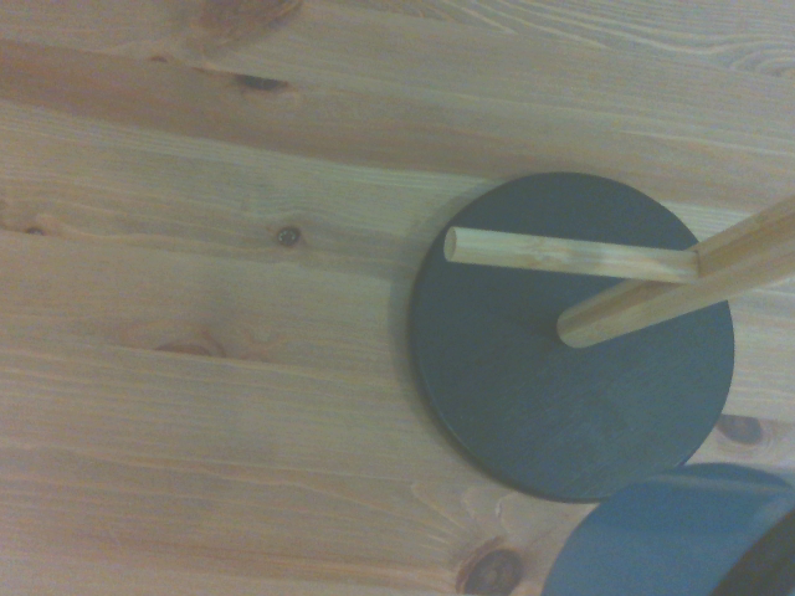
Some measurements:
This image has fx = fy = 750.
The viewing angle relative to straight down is 15 degrees.
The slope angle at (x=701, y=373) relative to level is 4 degrees.
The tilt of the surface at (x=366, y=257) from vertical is 90 degrees.
